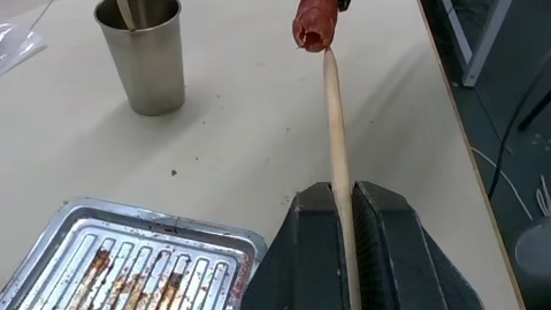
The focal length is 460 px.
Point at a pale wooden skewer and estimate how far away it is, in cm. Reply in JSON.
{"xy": [341, 176], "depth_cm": 10.0}
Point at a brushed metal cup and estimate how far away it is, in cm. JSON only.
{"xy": [144, 50], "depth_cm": 33.9}
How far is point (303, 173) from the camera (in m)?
0.352
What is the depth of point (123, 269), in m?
0.279
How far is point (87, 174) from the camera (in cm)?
34.0
